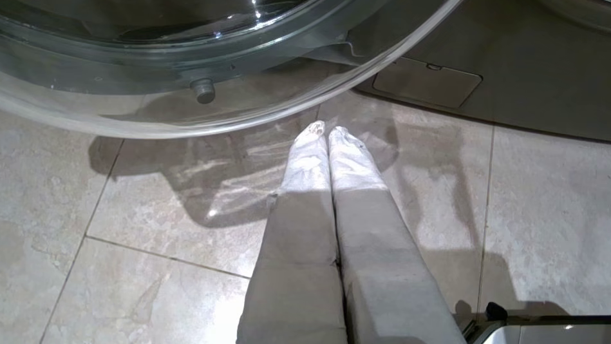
Is the point at <610, 330> more distant from the camera than 90 cm? Answer yes or no.
no
Pick the nearer of the point at <568, 194> and the point at <81, 306>. Use a full sentence.
Of the point at <568, 194> and the point at <81, 306>, the lower depth value goes to the point at <81, 306>.
Say which is more distant from the camera: the point at <89, 301> or the point at <411, 173>. Use a full sentence.
Between the point at <89, 301> and the point at <411, 173>, the greater distance from the camera belongs to the point at <411, 173>.
How far back from the lens is the point at <454, 62>? Use a full sentence.
The point at <454, 62> sits 66.5 cm from the camera.
What's the range from the camera to the point at <180, 190>? Use a full sentence.
The depth of the point at <180, 190> is 74.1 cm.
how far is the point at <89, 301> from the point at <180, 190> in real life
Use a full sentence.
The vector from the point at <180, 190> to the point at <89, 301> has a length of 23.2 cm.
